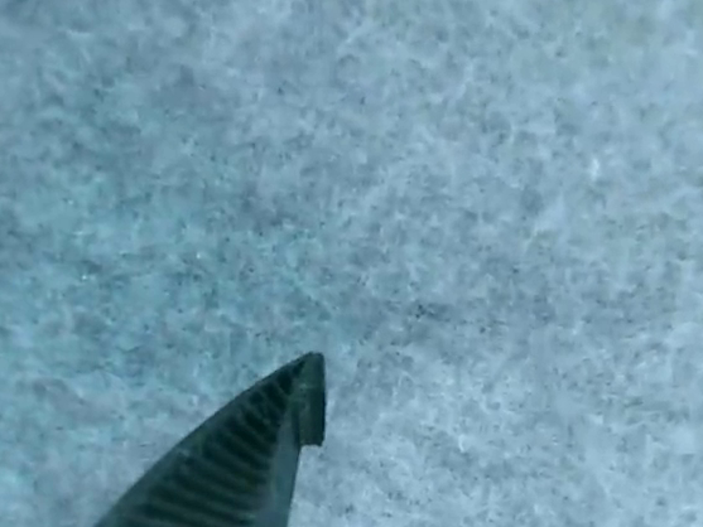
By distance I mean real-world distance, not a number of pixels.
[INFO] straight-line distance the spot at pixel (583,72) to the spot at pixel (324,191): 67 millimetres
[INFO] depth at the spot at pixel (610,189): 133 millimetres
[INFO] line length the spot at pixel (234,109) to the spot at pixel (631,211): 96 millimetres
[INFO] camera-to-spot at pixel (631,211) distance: 133 millimetres
